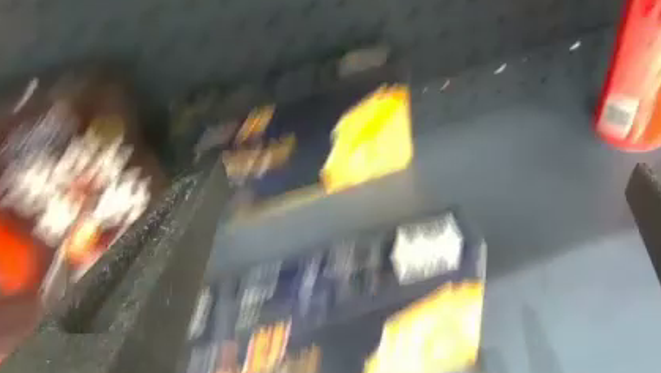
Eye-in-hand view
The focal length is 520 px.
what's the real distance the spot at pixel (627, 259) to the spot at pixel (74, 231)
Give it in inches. Around 15.3 in
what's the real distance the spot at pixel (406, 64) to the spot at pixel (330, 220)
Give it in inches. Around 5.5 in
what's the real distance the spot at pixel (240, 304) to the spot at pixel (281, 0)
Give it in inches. Around 8.5 in
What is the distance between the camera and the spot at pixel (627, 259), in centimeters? Around 34.4 cm
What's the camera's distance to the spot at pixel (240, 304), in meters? Around 0.246 m
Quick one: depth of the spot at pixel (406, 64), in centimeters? Around 42.0 cm
